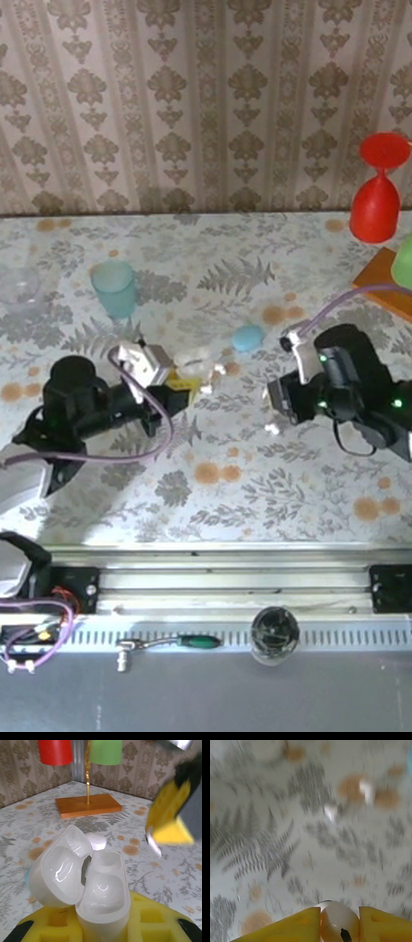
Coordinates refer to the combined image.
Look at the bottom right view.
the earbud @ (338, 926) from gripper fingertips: 0.5 in
